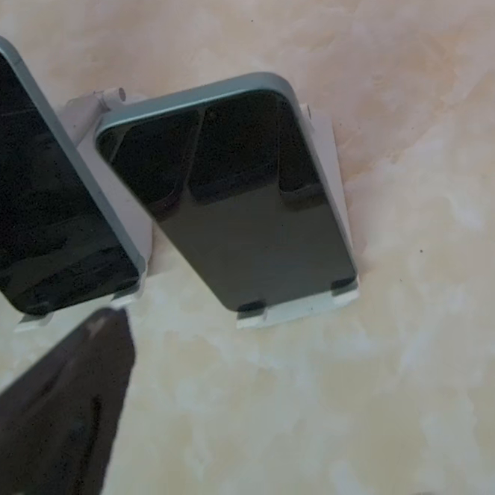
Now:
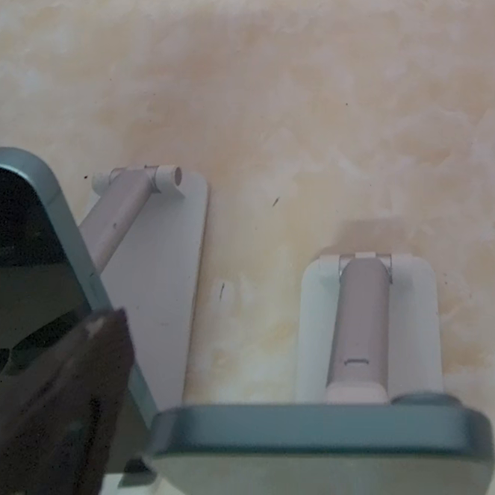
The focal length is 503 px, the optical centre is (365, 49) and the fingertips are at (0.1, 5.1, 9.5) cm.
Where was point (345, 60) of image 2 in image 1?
out of view
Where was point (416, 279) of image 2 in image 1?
[317, 125]
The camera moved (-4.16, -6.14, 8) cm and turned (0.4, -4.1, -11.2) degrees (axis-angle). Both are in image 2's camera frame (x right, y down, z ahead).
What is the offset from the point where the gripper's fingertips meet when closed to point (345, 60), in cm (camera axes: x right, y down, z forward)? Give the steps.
In image 1: out of view, so can't triangulate
Estimated depth ≈ 31.5 cm
Right of the camera = (x − centre x) × depth / focal length = (345 − 365) × 31.5 / 503 = -1.3 cm
Down from the camera = (y − centre y) × depth / focal length = (60 − 49) × 31.5 / 503 = 0.7 cm
Offset = (right, down, depth) − fingertips = (-1.3, 0.7, 31.5) − (0.1, 5.1, 9.5) = (-1.4, -4.4, 22.0) cm
If I closed now, would that point be between the fingertips? no
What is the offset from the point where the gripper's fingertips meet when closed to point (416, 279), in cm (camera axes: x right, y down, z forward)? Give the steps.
In image 1: (317, 125)
Lens distortion: small
Corrected for the turn = (317, 125) rotated by (-0.4, 4.1, 11.2) degrees = (339, 121)
Shift in y = 121 − 279 = -158 px
Pixels from centre = 121 − 49 = 72 px
Depth = (focal length × move down − pixels from centre × move ahead) / shift = (503 × (-6.14) − 72 × 8) / (-158) = (-3088.42 − 576) / (-158) = -3664.42 / (-158) = 23.2 cm
Right of the camera ≈ 2.4 cm
Down from the camera ≈ 9.9 cm
Offset = (right, down, depth) − fingertips = (2.4, 9.9, 23.2) − (0.1, 5.1, 9.5) = (2.3, 4.8, 13.7) cm
If I closed now, would that point be between the fingertips? no
